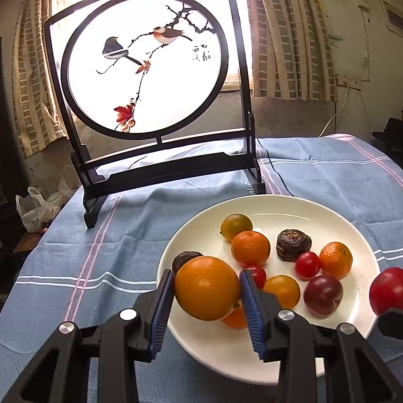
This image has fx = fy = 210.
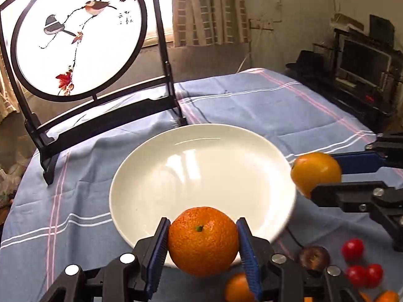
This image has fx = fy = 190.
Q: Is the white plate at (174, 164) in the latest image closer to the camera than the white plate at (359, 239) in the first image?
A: Nope.
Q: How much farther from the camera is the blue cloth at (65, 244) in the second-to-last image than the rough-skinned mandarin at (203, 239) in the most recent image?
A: 23.3 cm.
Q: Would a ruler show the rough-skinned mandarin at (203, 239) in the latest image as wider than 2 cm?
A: Yep.
